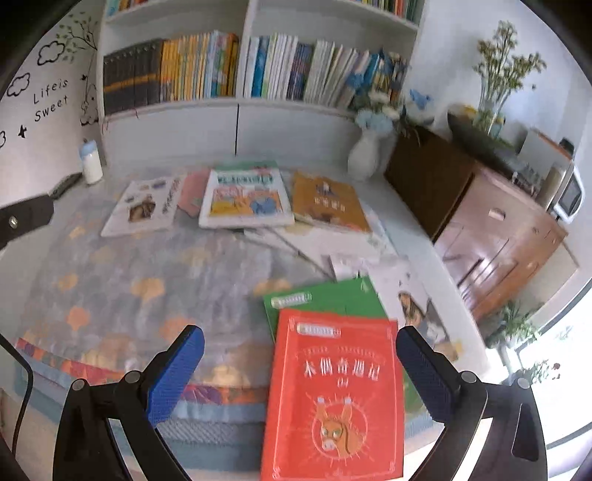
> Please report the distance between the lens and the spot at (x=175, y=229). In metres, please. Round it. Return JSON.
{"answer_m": 0.37}
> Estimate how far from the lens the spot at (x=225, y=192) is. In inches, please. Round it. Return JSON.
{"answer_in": 17}
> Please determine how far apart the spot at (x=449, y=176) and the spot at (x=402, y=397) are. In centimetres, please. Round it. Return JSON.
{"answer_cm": 47}
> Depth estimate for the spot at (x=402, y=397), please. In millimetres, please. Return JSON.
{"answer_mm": 225}
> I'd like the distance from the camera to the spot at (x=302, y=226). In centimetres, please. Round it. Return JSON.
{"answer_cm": 41}
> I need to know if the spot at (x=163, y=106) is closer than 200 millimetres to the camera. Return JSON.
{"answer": false}
